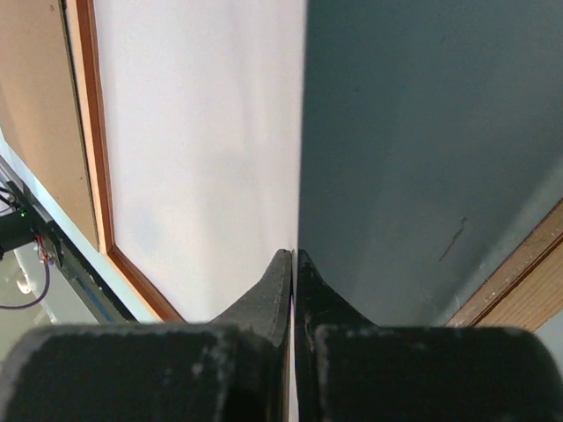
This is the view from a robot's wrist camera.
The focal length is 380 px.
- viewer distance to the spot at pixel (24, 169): 0.627 m.
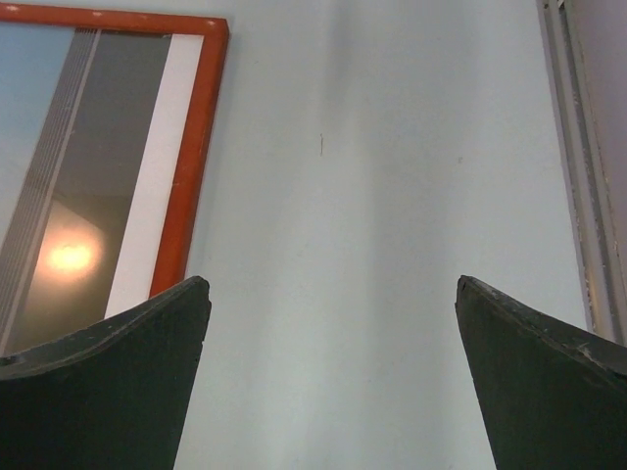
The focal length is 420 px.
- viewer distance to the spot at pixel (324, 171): 0.412 m.
